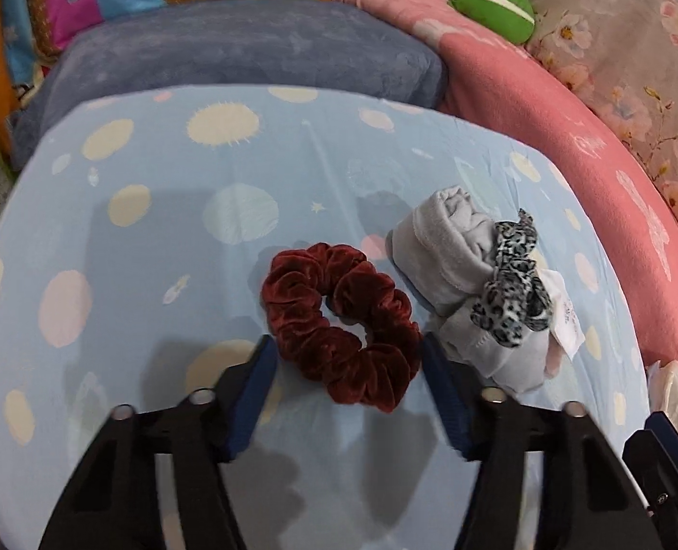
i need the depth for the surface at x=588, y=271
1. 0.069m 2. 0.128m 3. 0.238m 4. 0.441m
3
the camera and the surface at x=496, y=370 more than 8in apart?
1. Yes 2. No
2
